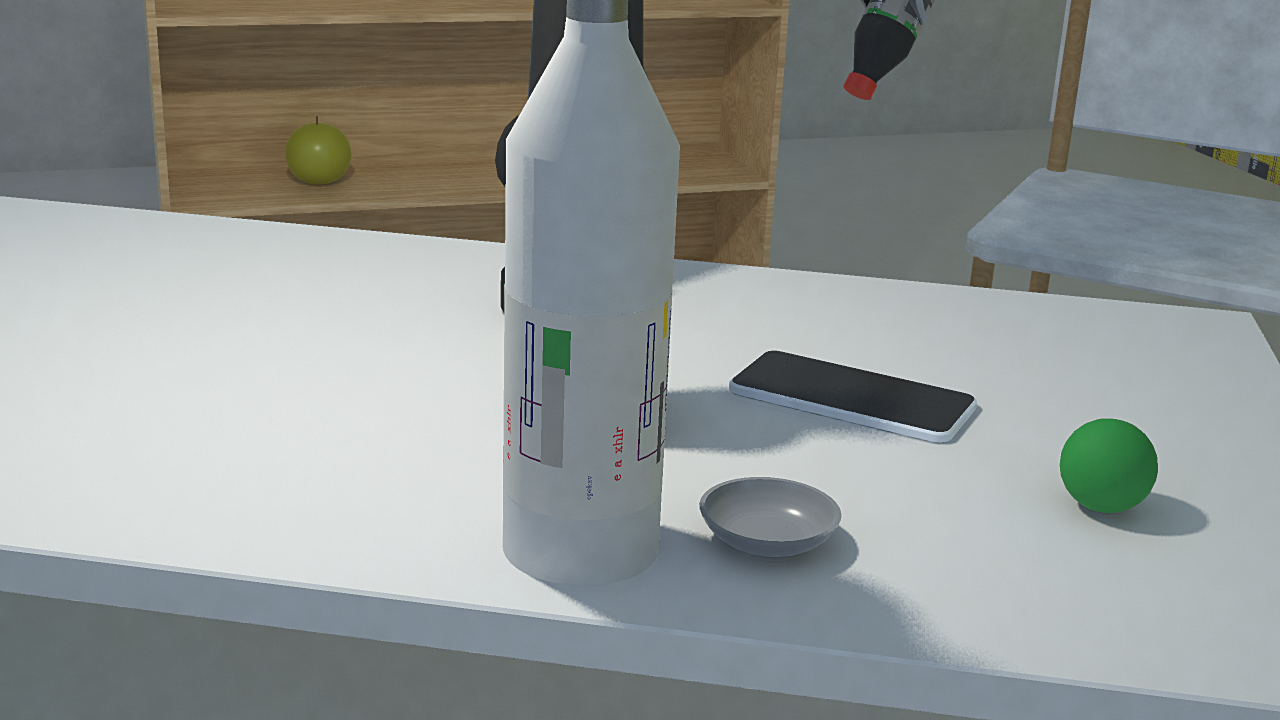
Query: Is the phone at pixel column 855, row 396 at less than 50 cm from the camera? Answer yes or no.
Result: no
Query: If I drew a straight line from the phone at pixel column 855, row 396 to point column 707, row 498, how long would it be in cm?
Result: Looks like 21.2 cm.
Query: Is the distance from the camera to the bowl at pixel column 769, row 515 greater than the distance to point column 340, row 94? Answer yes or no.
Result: no
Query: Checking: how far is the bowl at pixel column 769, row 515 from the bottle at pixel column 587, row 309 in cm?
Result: About 20.5 cm.
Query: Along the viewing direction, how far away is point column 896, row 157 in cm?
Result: 411.5 cm or so.
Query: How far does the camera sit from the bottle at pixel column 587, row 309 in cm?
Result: The camera is 77.3 cm from the bottle at pixel column 587, row 309.
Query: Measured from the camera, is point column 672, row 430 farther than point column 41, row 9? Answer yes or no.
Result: no
